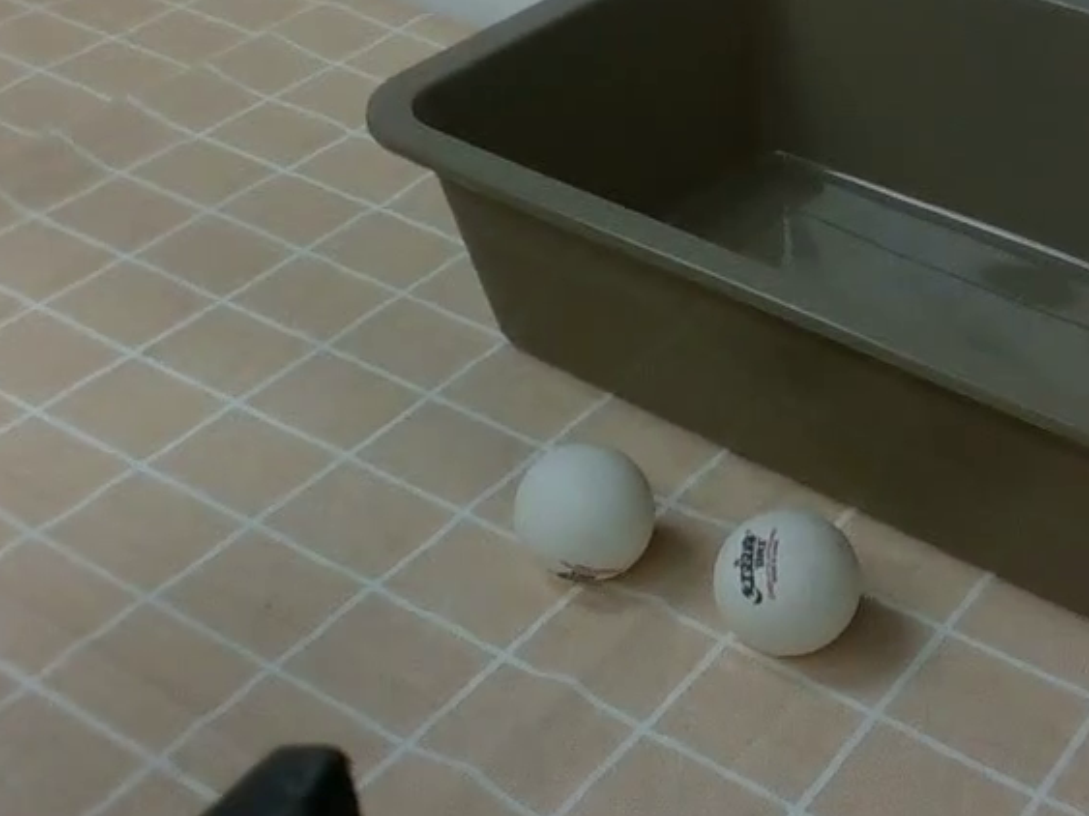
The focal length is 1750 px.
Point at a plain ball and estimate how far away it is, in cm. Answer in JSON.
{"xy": [587, 492], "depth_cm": 48.7}
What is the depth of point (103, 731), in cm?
46.0
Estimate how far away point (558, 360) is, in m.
0.59
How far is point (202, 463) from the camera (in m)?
0.55
